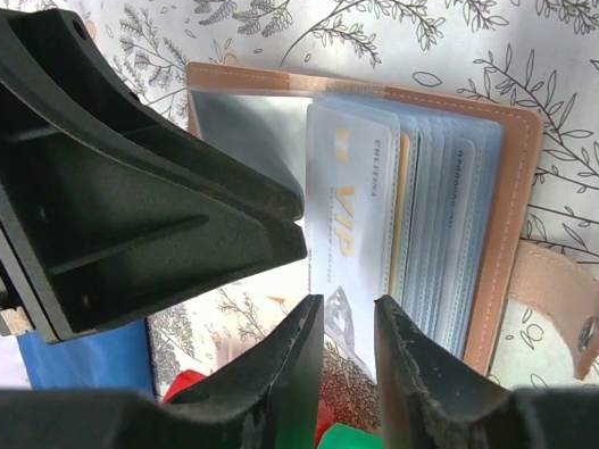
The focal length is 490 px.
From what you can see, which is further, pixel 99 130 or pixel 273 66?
pixel 273 66

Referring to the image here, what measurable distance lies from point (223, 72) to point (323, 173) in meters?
0.074

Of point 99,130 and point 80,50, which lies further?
point 80,50

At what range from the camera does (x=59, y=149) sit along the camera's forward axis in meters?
0.153

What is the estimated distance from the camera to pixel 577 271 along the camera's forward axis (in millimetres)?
139

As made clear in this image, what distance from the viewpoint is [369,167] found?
0.156 metres

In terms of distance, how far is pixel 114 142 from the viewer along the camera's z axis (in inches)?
5.96

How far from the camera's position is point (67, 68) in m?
0.195

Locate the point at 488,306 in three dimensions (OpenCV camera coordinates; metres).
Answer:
(0.065, 0.028, 0.162)

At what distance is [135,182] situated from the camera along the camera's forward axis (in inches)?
6.26

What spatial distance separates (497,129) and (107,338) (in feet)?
1.058

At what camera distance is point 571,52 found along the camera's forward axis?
0.429ft

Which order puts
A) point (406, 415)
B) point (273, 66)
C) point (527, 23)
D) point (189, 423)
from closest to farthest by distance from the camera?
point (189, 423)
point (406, 415)
point (527, 23)
point (273, 66)

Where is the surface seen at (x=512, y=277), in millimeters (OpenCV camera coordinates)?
(71, 18, 156)

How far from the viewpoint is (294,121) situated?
0.191 meters

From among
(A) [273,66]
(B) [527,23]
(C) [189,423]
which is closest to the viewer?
(C) [189,423]

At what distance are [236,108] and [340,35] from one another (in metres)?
0.049

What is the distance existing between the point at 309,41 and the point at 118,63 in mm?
158

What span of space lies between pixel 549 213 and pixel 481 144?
1.22 inches

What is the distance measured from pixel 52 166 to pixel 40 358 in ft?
1.475

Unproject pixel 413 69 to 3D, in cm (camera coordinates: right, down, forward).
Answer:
(3.9, -5.3, 16.8)

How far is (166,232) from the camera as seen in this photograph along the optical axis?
0.533 feet

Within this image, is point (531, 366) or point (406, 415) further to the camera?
point (531, 366)
